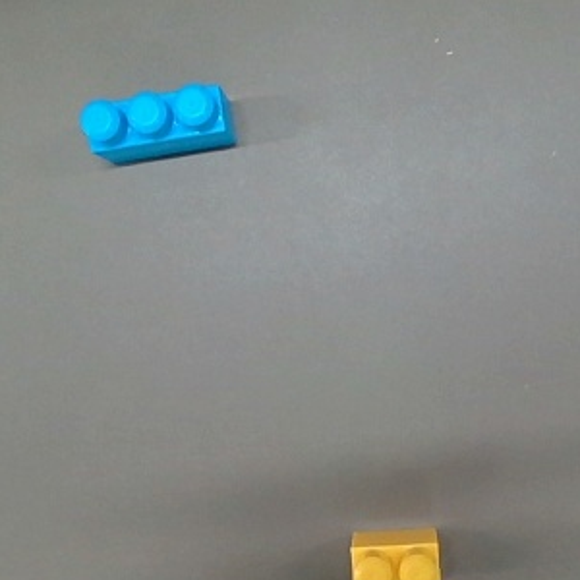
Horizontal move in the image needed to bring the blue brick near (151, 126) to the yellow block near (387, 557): right.
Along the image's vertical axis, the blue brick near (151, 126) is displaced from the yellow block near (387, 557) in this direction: up.
